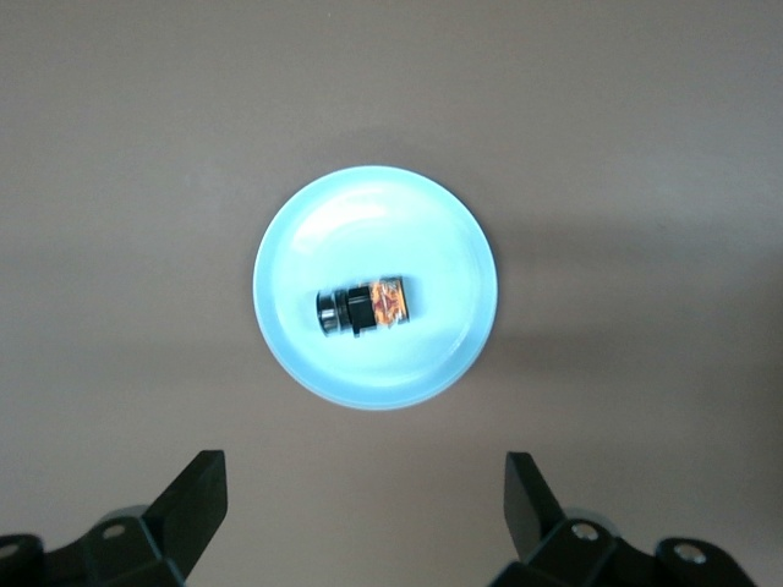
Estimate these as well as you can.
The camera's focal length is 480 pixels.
the blue plate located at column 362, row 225 left/right from fingers: Left: 0.015 m.
Tool tip up/down in camera frame to the blue plate: Up.
the blue plate camera range: 0.364 m.
